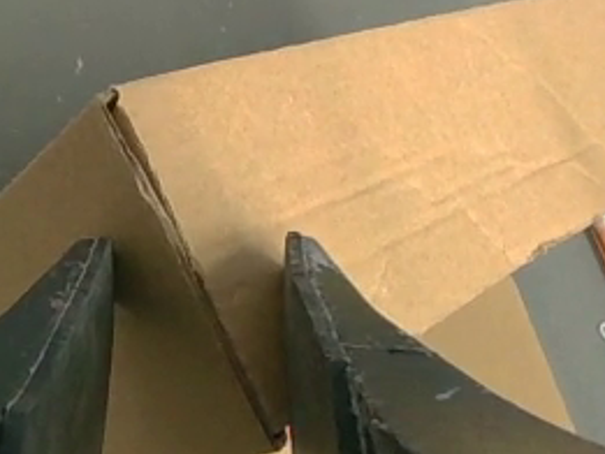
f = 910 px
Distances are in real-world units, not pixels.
Point (17,165) lies at a distance from point (110,52) of about 7 cm.
Of point (17,165) and point (59,232), the one in front from the camera's view is point (59,232).
Measured from the camera, point (110,52) is 37 cm away.
Along the camera's viewing axis, point (230,165) is 15 cm out.
Seen from the camera, point (242,5) lies at a depth of 43 cm.
Looking through the camera, point (288,260) is about 15 cm away.
Point (341,323) appears at a camera distance of 11 cm.
From point (341,323) to point (59,232) it is 7 cm.
